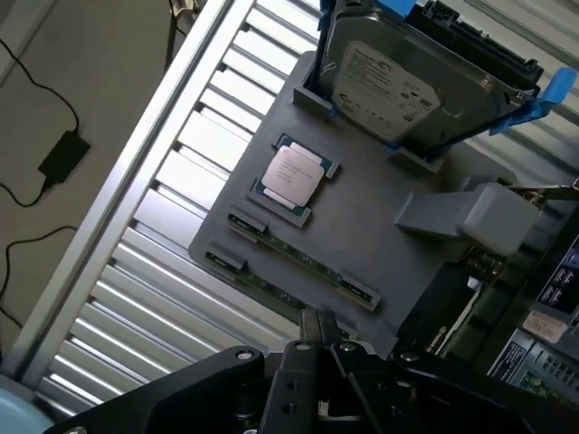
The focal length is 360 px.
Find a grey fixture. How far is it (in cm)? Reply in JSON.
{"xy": [362, 227], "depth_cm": 30.8}
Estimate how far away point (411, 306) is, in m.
0.310
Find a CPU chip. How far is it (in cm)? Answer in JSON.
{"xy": [294, 173], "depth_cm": 29.3}
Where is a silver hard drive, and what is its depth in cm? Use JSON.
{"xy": [398, 81], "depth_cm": 19.7}
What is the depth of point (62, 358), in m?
0.325
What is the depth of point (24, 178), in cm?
121.7
